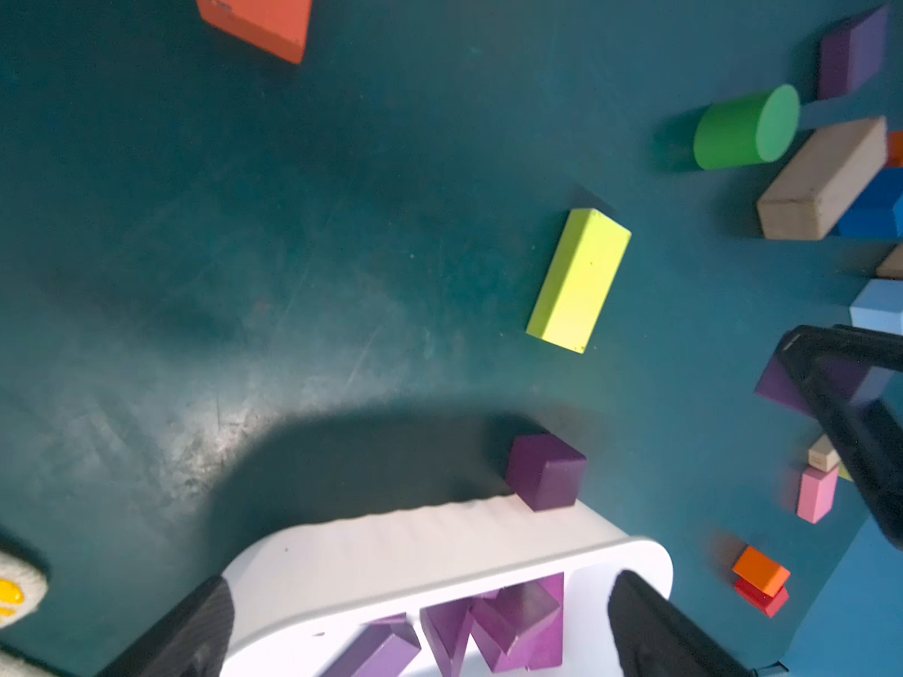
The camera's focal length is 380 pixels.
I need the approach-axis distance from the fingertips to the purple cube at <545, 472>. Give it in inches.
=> 3.5
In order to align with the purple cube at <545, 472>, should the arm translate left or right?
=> right
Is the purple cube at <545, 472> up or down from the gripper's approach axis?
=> down
